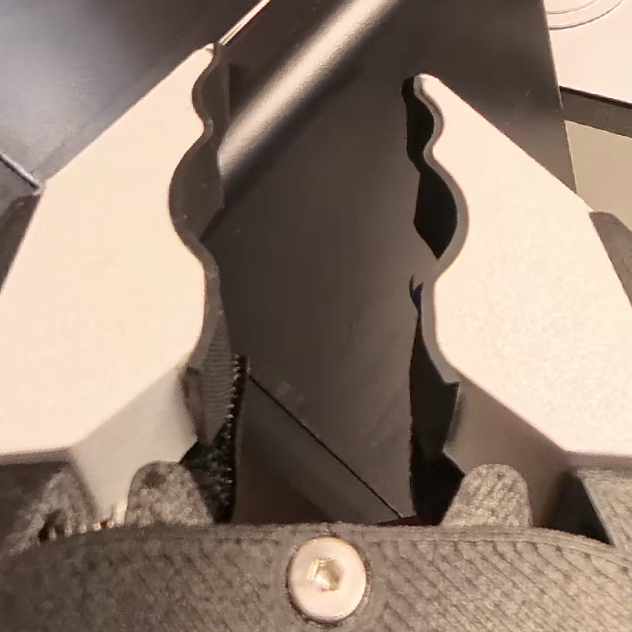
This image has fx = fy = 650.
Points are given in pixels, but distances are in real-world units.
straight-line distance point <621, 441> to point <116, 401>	2.0 inches
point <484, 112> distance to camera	7.7 inches
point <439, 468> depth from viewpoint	11.0 inches
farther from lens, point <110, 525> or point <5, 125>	Point <5, 125>
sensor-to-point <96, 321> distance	3.1 inches
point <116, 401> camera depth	2.8 inches
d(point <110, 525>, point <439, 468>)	8.5 inches
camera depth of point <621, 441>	2.8 inches
